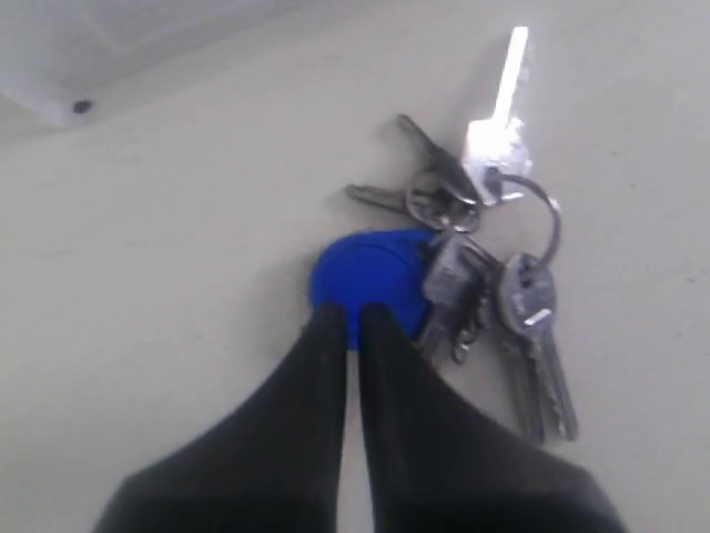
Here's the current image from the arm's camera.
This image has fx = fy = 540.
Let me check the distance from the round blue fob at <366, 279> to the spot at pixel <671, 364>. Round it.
9 cm

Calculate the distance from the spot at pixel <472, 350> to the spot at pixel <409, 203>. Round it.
4 cm

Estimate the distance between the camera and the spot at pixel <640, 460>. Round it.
15 cm

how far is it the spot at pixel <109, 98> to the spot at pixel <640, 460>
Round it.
18 cm

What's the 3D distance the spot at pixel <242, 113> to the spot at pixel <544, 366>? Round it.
11 cm

